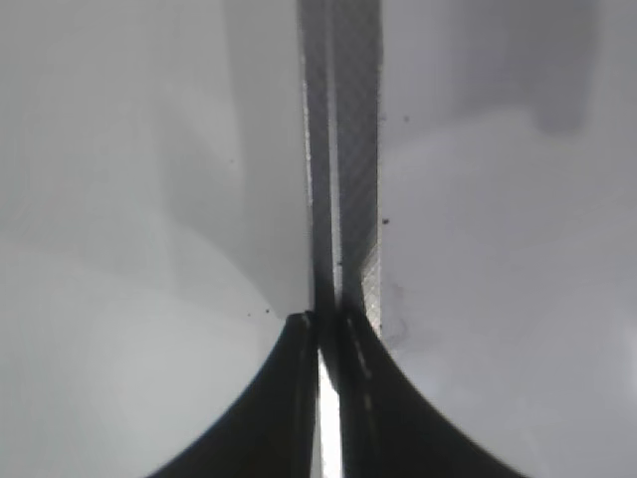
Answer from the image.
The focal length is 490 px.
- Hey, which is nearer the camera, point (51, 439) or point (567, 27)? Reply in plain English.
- Point (567, 27) is the nearer one.
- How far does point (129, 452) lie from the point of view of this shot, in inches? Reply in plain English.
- I'd estimate 5.6 inches.
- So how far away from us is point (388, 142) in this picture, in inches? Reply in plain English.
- Close to 4.5 inches.
